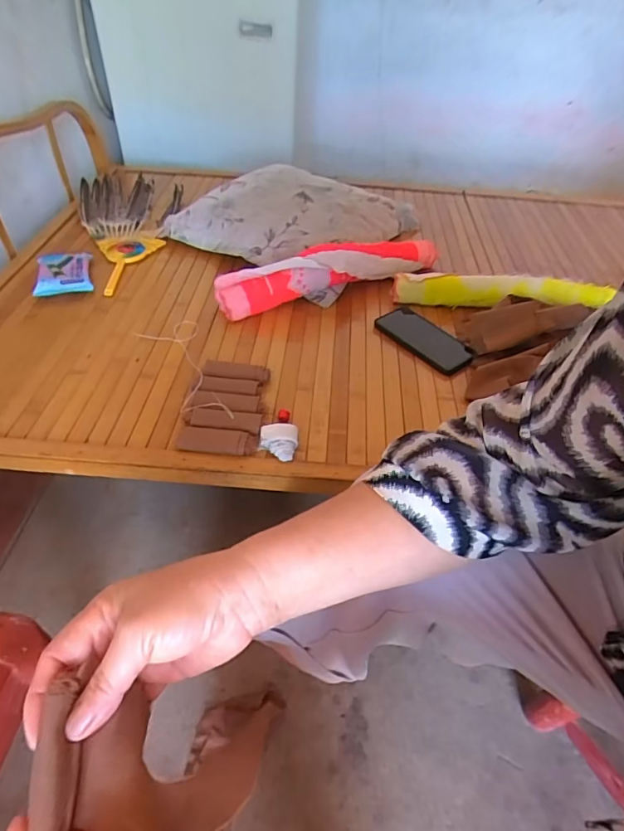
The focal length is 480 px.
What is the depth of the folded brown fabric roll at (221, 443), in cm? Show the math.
Edge pixels: (176, 438), (256, 445)
True size ≈ 10.3 cm
Apparent size = √((256 − 176)² + (445 − 438)²) = 80 px
Distance = focal length × true size ÷ apparent size = 480 × 10.3 ÷ 80 = 61.8 cm
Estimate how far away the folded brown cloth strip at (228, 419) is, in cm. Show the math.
Edge pixels: (185, 416), (261, 425)
True size ≈ 10.1 cm
Apparent size = √((261 − 185)² + (425 − 416)²) = 77 px
Distance = focal length × true size ÷ apparent size = 480 × 10.1 ÷ 77 = 63.0 cm
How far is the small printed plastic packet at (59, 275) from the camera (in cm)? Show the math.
Edge pixels: (34, 286), (93, 286)
True size ≈ 10.6 cm
Apparent size = 93 − 34 = 59 px
Distance = focal length × true size ÷ apparent size = 480 × 10.6 ÷ 59 = 86.2 cm
